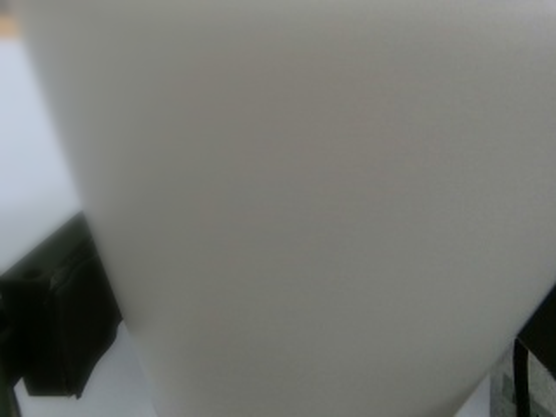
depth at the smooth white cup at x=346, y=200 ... 5.1 cm
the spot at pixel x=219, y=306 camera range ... 6.2 cm
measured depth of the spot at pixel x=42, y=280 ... 6.4 cm
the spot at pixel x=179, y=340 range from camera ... 6.9 cm
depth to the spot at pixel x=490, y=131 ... 4.8 cm
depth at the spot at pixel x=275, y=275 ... 5.7 cm
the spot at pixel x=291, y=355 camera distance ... 6.5 cm
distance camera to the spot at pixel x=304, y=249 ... 5.4 cm
